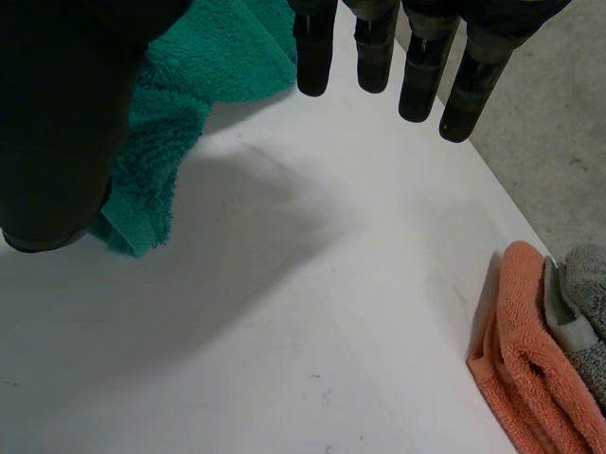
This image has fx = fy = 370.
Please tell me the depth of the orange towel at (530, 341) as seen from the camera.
250 millimetres
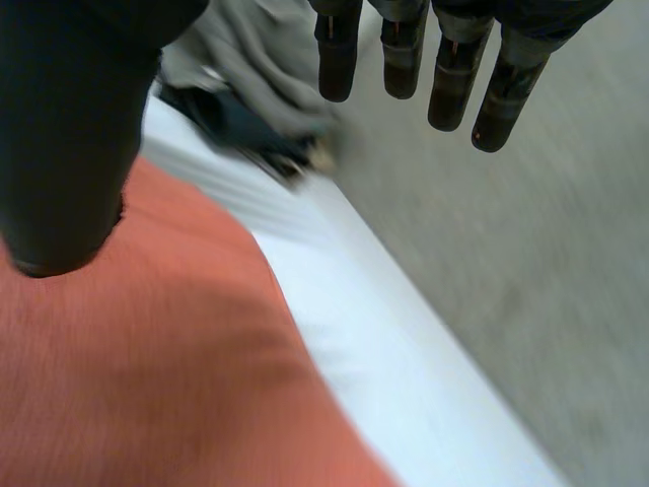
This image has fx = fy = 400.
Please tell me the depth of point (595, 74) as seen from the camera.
575 millimetres
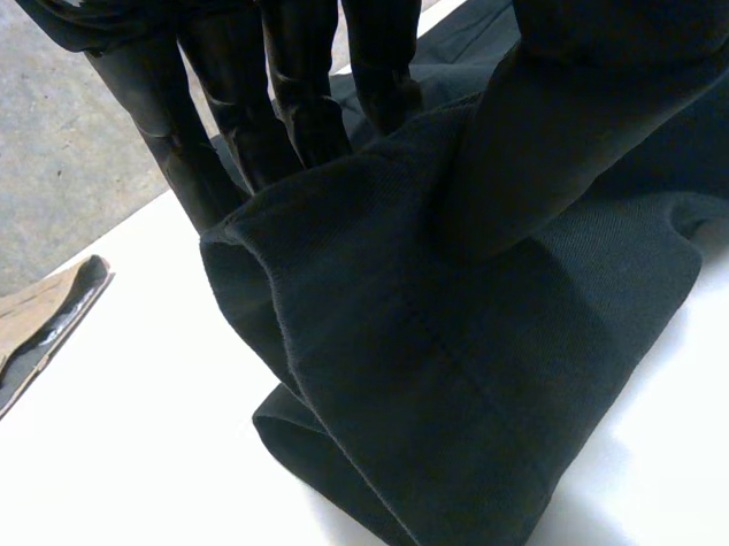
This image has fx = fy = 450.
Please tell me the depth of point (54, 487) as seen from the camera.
245 millimetres
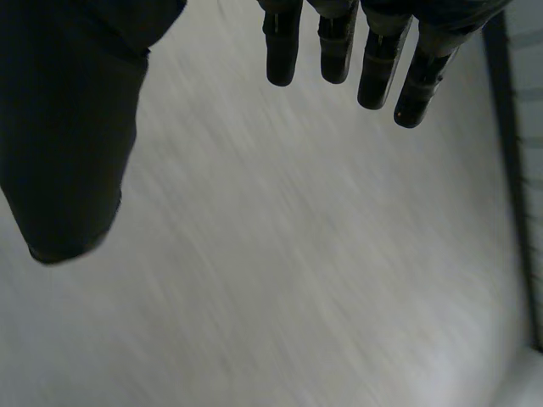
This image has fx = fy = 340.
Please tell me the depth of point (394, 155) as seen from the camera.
945 millimetres
